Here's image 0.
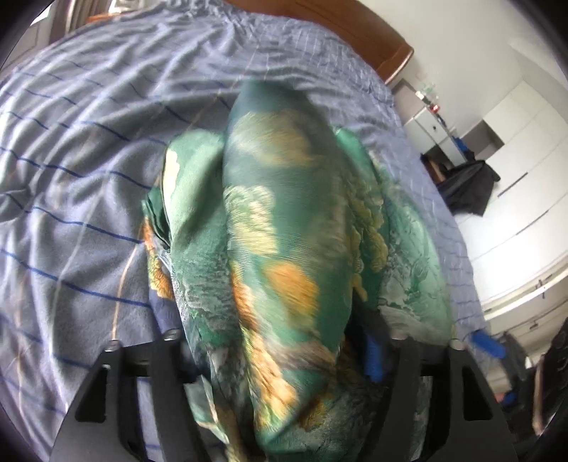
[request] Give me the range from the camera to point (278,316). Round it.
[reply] Approximately 6 cm.
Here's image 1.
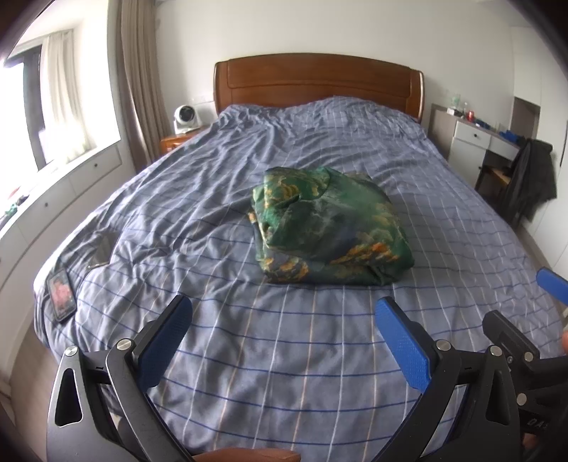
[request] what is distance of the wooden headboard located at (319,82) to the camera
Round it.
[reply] About 137 cm.
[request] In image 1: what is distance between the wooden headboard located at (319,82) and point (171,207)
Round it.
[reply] Around 151 cm.
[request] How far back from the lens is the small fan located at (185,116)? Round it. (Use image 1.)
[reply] Maybe 165 cm.
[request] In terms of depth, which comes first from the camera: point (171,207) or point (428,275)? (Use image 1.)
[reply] Point (428,275) is closer.
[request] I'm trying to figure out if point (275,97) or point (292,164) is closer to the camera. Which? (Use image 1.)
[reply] That's point (292,164).
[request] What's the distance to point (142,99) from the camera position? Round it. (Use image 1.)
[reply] I'd estimate 151 cm.
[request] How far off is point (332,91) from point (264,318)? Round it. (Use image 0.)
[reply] Roughly 72 cm.
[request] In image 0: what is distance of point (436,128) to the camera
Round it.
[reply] Somewhere near 129 cm.
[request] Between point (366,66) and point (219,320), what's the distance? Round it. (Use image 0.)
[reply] About 156 cm.
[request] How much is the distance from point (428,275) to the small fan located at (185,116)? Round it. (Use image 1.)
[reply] I get 211 cm.
